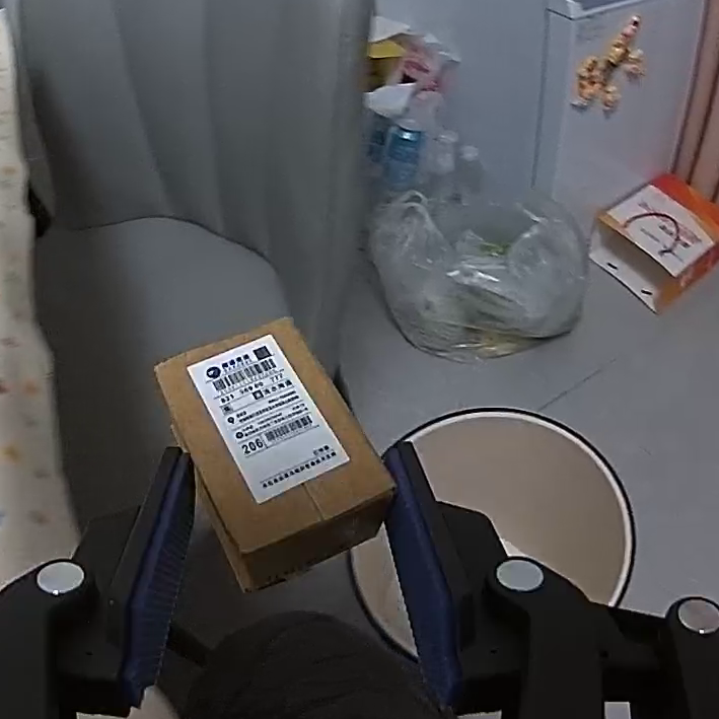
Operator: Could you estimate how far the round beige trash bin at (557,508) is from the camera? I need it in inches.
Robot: It's 22.1 in away.
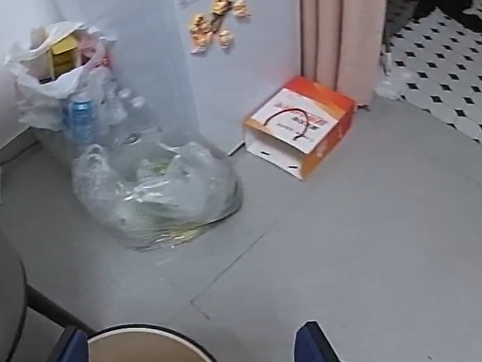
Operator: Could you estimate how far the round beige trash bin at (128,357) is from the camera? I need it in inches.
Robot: It's 20.9 in away.
